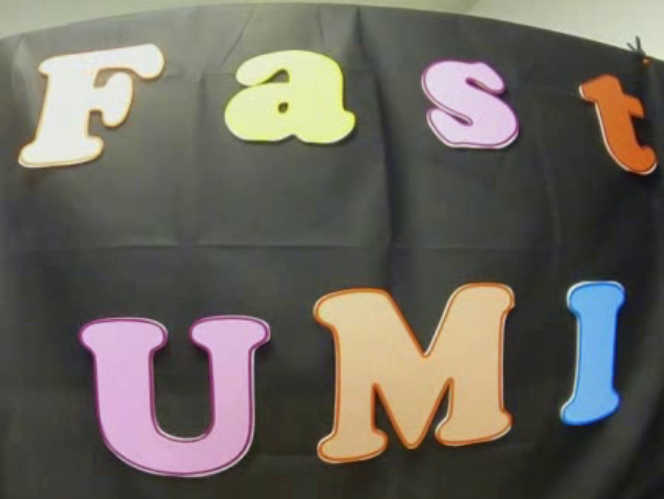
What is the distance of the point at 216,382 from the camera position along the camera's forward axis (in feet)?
2.472

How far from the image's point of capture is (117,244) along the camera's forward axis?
2.663 feet

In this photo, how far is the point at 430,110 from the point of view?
94.1 cm

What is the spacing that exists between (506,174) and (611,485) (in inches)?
29.90

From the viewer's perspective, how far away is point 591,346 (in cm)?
88.3

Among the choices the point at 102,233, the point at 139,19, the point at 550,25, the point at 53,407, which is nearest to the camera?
the point at 53,407

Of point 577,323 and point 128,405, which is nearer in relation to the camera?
point 128,405

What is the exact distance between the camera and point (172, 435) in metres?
0.731

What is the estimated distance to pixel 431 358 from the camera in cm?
80.9

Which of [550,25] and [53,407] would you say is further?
[550,25]

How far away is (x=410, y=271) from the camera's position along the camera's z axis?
84.6 centimetres

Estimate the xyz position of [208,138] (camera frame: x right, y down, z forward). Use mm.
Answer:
(-222, -242, 903)

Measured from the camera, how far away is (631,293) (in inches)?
36.57

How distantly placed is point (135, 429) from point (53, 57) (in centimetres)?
98.9

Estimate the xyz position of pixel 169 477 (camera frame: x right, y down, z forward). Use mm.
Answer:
(-255, 424, 707)

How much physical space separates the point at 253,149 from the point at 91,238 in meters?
0.348

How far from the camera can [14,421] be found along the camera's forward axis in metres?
0.684

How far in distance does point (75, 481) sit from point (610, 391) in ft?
3.431

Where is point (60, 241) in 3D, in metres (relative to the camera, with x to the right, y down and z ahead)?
(-0.482, -0.028, 0.803)

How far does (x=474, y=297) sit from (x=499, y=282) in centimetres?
6.5

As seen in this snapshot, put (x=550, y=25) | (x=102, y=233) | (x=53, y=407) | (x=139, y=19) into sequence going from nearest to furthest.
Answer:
(x=53, y=407)
(x=102, y=233)
(x=139, y=19)
(x=550, y=25)

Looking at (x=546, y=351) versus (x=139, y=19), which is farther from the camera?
(x=139, y=19)

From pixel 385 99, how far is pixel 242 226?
1.325ft
